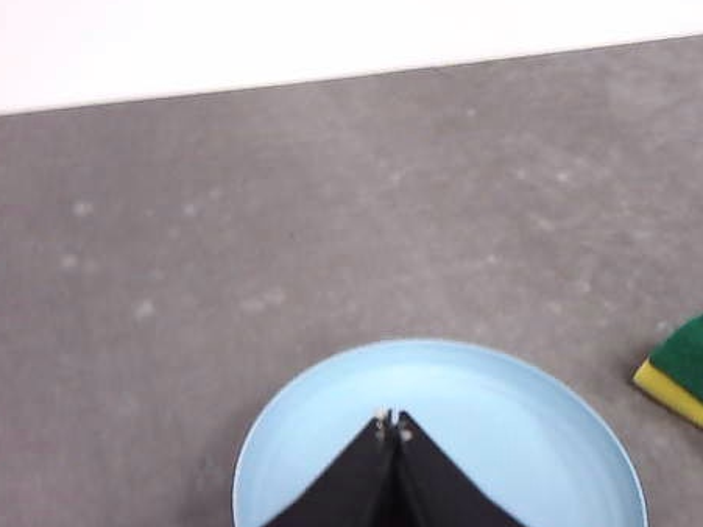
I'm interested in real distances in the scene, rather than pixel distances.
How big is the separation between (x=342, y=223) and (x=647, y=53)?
593 mm

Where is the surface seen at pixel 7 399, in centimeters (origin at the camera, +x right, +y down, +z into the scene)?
(-19.6, 7.8, 41.5)

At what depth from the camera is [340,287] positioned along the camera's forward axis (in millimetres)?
511

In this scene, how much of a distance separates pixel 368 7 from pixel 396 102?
108mm

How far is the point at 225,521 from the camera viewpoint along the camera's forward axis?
35.4 centimetres

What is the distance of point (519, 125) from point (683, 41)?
0.41 meters

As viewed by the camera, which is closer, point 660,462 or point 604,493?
point 604,493

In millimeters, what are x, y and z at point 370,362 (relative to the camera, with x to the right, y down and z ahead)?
(11, 59, 418)

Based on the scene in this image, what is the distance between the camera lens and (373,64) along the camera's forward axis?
2.715 ft

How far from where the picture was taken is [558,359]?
45.8cm

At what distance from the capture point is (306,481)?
14.59 inches

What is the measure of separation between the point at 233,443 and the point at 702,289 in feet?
1.20

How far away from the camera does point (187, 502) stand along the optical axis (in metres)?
0.36

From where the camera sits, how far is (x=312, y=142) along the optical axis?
690 millimetres

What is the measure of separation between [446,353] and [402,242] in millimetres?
153

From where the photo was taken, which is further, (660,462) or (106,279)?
(106,279)

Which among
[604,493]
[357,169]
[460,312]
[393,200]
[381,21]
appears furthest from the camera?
[381,21]

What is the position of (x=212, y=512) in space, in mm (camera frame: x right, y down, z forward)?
(-70, 126, 358)

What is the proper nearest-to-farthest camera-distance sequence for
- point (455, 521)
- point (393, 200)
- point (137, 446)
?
point (455, 521) < point (137, 446) < point (393, 200)

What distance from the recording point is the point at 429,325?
1.581ft

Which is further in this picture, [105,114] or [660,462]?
[105,114]

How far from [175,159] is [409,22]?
33.0cm

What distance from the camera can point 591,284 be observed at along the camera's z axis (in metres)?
0.53
